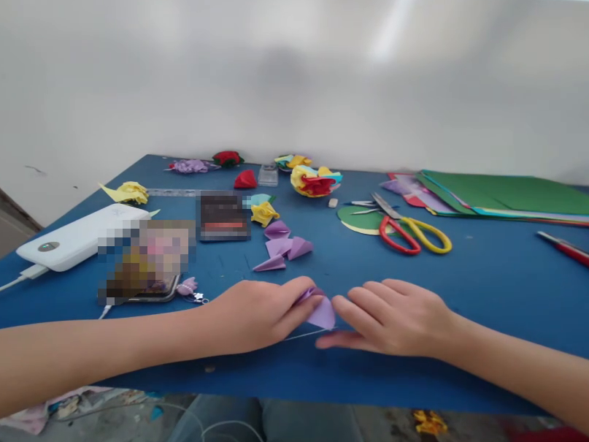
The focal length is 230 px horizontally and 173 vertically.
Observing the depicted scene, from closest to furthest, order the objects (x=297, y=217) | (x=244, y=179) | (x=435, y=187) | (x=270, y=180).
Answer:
1. (x=297, y=217)
2. (x=244, y=179)
3. (x=270, y=180)
4. (x=435, y=187)

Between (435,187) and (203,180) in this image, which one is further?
(435,187)

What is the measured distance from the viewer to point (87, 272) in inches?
9.21

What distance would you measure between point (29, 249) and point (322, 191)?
0.442m

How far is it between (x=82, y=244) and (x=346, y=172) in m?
0.602

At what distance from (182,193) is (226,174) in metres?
0.148

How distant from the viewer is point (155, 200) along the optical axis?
0.403 metres

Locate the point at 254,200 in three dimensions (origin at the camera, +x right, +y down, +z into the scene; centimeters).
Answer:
(-6.9, -4.7, 39.8)

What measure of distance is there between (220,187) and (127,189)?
0.581ft

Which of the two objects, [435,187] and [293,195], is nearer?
[293,195]

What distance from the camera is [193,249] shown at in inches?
12.22

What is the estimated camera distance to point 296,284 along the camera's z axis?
7.89 inches

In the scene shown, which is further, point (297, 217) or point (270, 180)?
point (270, 180)

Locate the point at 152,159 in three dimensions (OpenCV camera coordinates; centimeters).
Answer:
(-36.1, -20.8, 55.9)

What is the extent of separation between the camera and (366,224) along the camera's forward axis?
428 mm

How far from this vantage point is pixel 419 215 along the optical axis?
486 millimetres

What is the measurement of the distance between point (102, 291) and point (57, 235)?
0.124 m

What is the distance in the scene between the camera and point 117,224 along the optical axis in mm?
292

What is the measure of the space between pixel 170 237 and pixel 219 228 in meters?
0.074

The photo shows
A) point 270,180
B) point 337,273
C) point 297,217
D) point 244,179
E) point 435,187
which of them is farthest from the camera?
point 435,187

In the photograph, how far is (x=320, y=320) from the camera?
0.663 ft

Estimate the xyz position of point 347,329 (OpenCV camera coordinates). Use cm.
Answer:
(4.5, 12.5, 20.0)

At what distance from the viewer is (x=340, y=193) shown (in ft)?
1.679
